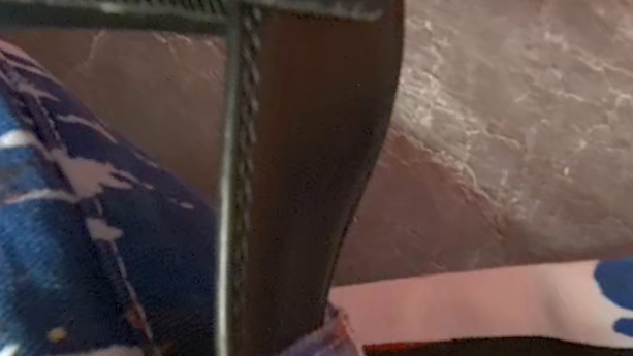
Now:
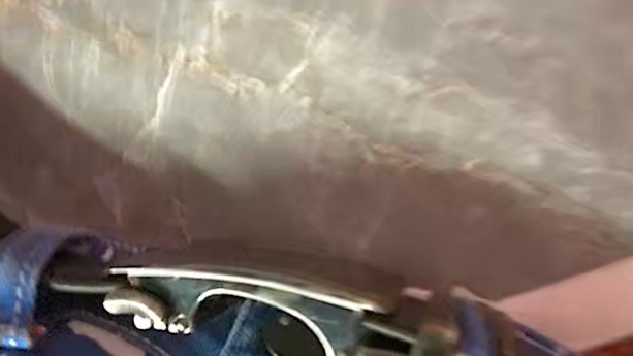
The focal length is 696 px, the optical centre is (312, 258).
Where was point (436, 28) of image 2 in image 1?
hidden
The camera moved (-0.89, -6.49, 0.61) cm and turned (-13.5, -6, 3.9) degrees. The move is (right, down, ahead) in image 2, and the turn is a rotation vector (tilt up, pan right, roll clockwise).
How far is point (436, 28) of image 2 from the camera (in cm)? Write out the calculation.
In image 1: hidden, so can't triangulate
Depth by eye ≈ 18.8 cm
